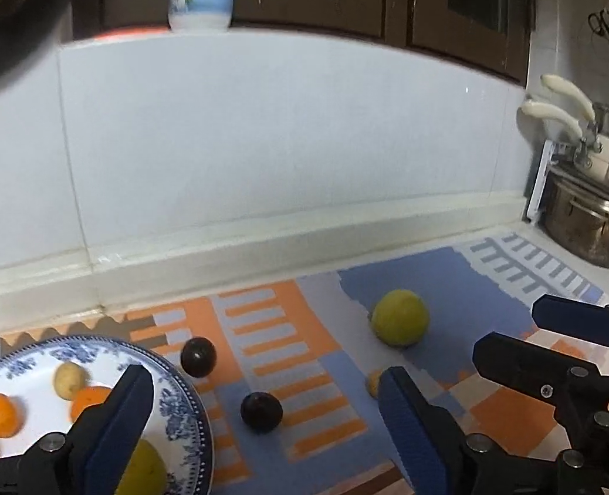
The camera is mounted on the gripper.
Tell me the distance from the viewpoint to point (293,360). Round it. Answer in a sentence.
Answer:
The distance between the lens and point (293,360) is 27 cm.
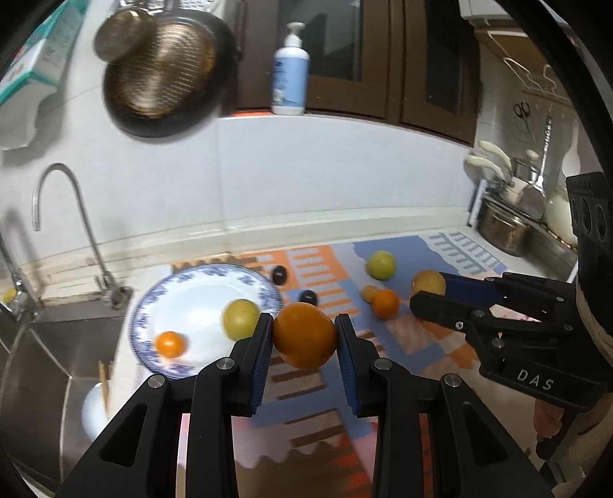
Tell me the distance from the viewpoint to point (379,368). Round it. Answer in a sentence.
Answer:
The distance between the lens and point (379,368) is 7 cm.
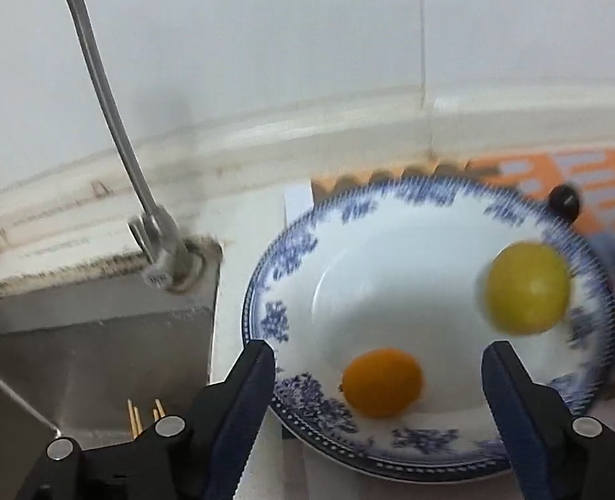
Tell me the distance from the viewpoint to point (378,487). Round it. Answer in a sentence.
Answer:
The distance between the lens and point (378,487) is 16 cm.
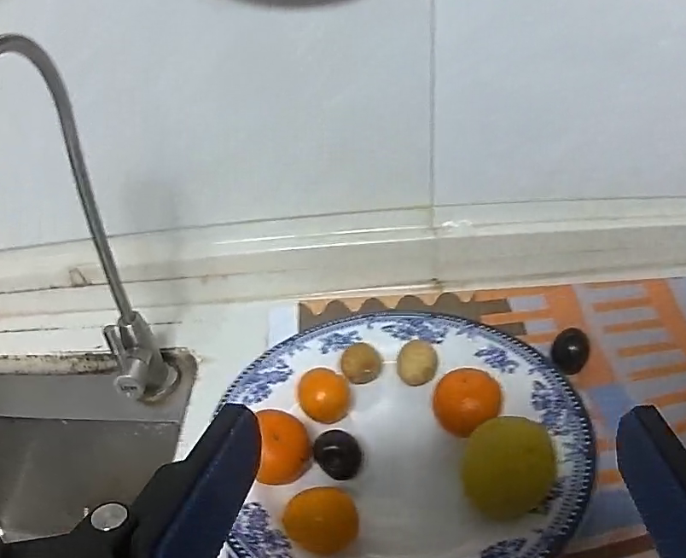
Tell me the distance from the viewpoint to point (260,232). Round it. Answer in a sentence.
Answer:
The distance between the lens and point (260,232) is 41 cm.
